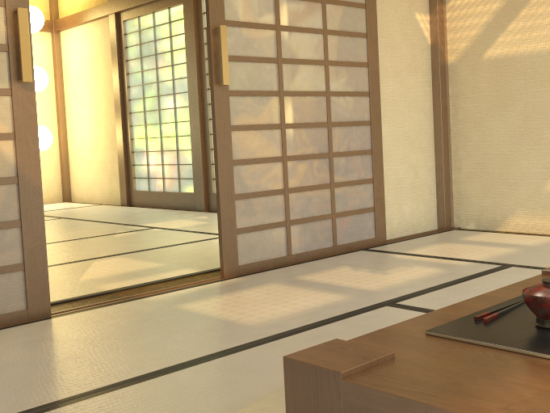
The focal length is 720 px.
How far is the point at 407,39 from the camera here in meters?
4.84

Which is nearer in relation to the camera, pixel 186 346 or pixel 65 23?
pixel 186 346

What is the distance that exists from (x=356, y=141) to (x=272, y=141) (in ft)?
2.27

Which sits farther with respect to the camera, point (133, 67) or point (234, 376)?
point (133, 67)

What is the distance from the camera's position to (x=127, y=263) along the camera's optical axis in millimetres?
4335

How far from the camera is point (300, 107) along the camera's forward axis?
404cm

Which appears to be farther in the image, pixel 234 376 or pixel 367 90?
pixel 367 90

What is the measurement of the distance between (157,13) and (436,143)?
12.8 feet

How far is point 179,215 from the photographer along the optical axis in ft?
22.9

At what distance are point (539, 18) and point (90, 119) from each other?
19.6 ft

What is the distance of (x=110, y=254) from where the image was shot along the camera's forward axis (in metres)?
4.72

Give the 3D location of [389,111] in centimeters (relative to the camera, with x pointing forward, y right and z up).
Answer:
(474, 76, 63)

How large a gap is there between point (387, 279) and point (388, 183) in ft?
4.62

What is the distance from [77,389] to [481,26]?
3777 mm

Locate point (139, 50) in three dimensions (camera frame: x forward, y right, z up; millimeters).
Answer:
(7983, -1519, 1747)

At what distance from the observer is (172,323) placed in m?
2.84

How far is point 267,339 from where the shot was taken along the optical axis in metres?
2.54

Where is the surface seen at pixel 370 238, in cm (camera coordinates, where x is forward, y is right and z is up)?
(449, 60, -20)

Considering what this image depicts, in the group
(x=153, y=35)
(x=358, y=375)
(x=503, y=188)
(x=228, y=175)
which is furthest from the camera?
(x=153, y=35)

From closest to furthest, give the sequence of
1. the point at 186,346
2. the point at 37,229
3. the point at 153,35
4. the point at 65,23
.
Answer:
the point at 186,346 < the point at 37,229 < the point at 153,35 < the point at 65,23

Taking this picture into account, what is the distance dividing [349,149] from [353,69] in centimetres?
49

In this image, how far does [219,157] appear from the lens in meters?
3.66

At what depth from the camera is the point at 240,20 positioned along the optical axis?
12.2 ft
